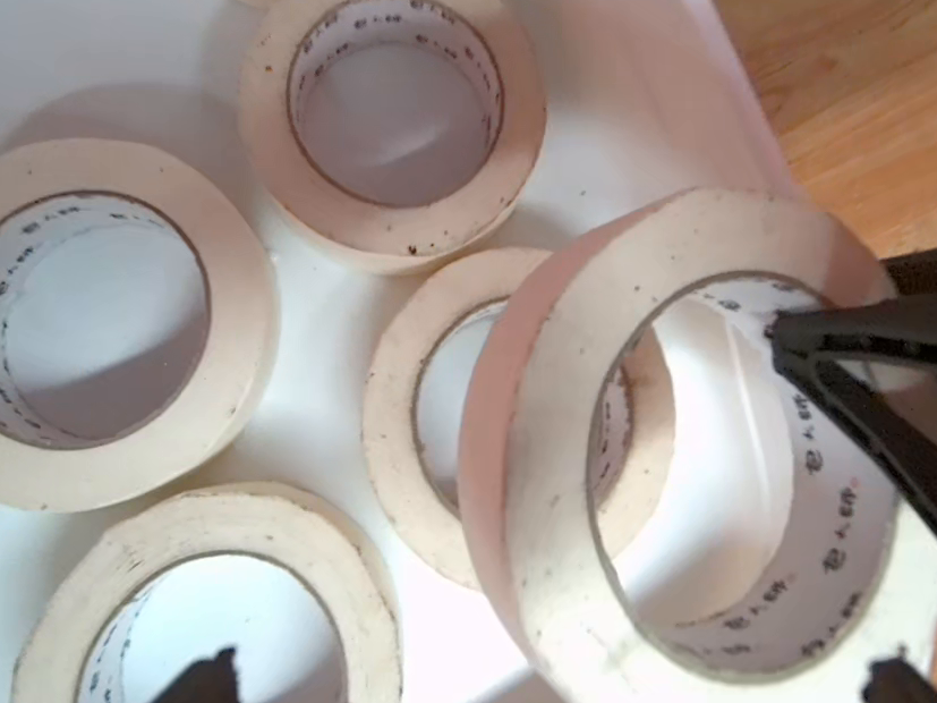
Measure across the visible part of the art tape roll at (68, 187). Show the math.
Physical size ≈ 11.4 cm
Edge pixels: (79, 140), (79, 509)
Apparent size = 509 - 140 = 369 px
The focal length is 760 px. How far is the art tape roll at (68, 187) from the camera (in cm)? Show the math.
Depth = focal length * physical size / apparent size = 760 * 11.4 / 369 = 23.5 cm
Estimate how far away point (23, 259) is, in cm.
27.3
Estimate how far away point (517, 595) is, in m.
0.156
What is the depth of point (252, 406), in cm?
26.8
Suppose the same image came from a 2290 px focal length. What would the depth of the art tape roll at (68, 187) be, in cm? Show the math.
Depth = focal length * physical size / apparent size = 2290 * 11.4 / 369 = 70.7 cm
